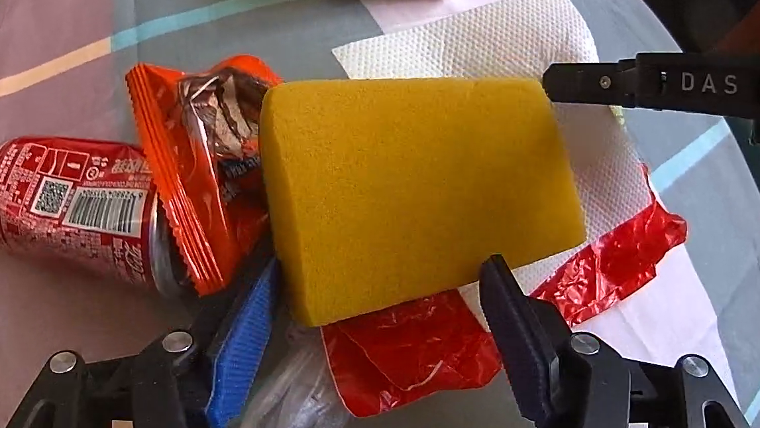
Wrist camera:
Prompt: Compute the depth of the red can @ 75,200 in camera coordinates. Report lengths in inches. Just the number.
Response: 4.5

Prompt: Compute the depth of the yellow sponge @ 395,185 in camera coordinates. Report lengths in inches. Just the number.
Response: 4.4

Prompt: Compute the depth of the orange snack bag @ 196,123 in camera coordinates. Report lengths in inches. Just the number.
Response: 4.9

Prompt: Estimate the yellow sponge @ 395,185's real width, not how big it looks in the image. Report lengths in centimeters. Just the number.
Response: 6.3

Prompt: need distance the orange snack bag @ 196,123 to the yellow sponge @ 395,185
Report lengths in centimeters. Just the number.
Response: 6.8

